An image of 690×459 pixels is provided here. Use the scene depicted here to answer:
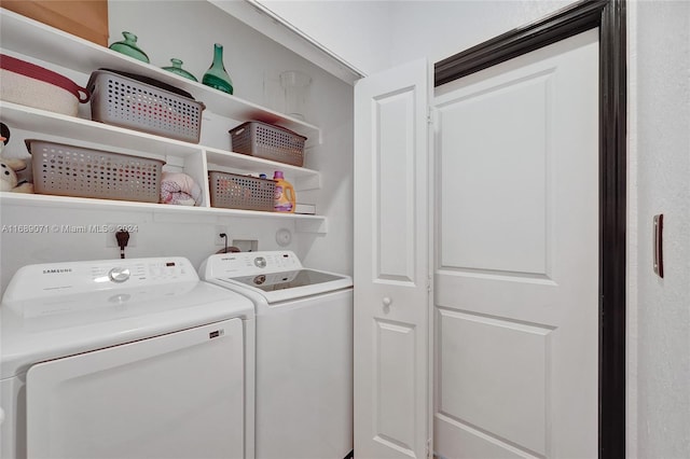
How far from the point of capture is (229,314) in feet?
3.66

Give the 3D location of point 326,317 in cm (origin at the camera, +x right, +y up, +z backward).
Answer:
(-10, -44, -148)

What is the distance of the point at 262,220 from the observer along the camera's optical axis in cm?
209

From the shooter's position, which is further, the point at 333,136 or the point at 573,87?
the point at 333,136

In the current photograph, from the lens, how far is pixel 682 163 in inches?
16.6

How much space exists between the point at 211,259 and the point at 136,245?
0.38 metres

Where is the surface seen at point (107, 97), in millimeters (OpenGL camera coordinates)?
(-977, 543, -1203)

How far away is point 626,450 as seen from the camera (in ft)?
3.23

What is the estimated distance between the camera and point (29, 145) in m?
1.12

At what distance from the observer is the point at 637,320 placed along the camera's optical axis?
0.91 meters

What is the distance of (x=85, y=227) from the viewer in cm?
141

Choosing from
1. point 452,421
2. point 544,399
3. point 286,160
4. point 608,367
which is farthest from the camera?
point 286,160

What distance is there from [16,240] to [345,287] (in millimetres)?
1463

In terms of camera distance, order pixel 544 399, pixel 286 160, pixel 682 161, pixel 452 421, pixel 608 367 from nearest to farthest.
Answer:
1. pixel 682 161
2. pixel 608 367
3. pixel 544 399
4. pixel 452 421
5. pixel 286 160

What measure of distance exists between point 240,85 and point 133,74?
714mm

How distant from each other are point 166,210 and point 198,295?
51 centimetres

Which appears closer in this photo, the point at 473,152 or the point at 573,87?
the point at 573,87

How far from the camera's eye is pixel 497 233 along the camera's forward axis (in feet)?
4.63

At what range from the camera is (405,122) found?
1.40 meters

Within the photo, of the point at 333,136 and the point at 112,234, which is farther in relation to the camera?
the point at 333,136

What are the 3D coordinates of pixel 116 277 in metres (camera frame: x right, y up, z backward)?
(-1.02, -0.21, -1.31)

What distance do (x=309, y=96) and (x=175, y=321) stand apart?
1.76 metres

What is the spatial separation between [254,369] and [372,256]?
74cm
